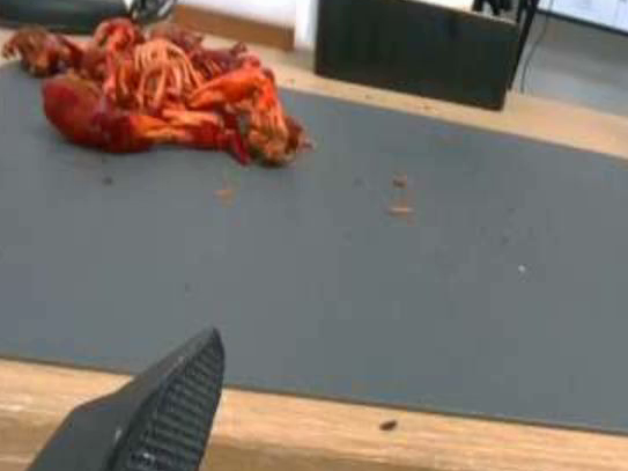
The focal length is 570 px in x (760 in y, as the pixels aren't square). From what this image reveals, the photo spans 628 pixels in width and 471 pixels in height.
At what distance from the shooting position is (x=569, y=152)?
1.737 feet

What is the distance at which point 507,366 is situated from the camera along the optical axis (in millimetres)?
217

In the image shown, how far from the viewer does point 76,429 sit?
0.299 feet

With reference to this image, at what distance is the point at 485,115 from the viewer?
2.038 feet

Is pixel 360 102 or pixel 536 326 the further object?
pixel 360 102

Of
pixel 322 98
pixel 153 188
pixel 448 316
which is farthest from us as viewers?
pixel 322 98

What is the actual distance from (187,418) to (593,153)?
21.52 inches

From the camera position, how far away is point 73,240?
10.26 inches

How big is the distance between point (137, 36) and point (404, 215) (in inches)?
11.77

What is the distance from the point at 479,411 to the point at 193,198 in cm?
18.0

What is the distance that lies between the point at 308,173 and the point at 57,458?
0.947ft

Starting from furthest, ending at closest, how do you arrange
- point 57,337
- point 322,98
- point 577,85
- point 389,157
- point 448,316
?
point 577,85, point 322,98, point 389,157, point 448,316, point 57,337

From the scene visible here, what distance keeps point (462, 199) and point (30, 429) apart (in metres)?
0.27

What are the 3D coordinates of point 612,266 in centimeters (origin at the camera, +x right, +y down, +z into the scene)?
(17.6, 1.4, 31.1)

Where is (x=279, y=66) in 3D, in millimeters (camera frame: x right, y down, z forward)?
(-35, -139, 648)

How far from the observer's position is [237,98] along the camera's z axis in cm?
39.7

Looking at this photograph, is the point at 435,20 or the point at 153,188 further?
the point at 435,20

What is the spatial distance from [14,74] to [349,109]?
0.26 metres

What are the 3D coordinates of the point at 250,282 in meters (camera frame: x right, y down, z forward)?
(-0.026, 0.016, 0.247)

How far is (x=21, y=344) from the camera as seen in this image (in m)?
0.20

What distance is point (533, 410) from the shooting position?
0.20 m

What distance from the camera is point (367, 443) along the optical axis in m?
0.18

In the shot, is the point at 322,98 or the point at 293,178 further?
the point at 322,98
